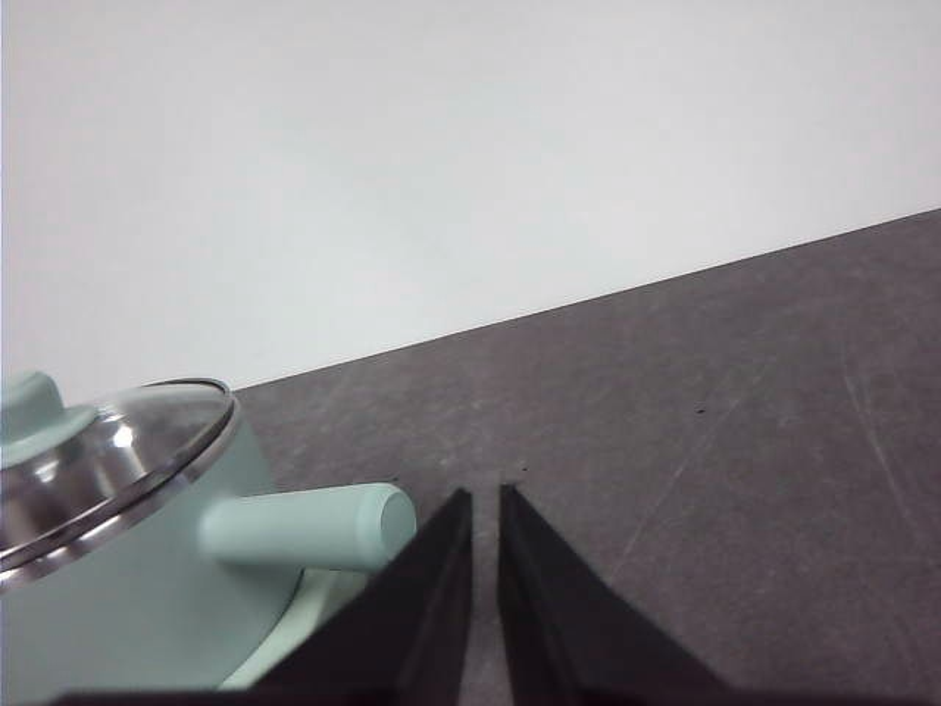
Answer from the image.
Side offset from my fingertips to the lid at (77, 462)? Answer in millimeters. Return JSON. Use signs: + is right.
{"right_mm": -165}
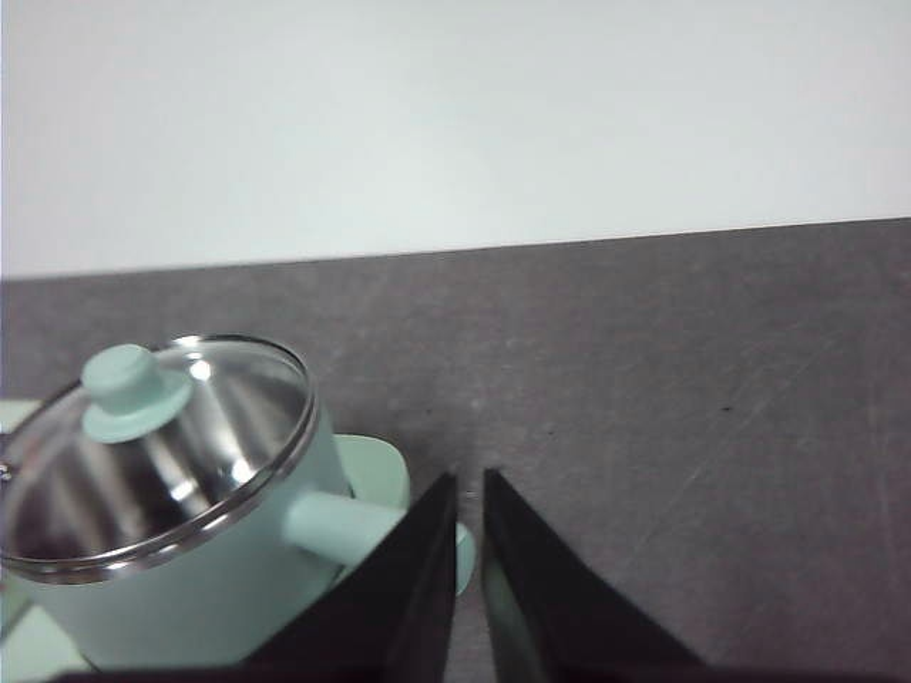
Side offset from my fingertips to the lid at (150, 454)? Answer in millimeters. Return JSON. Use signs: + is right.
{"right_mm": -140}
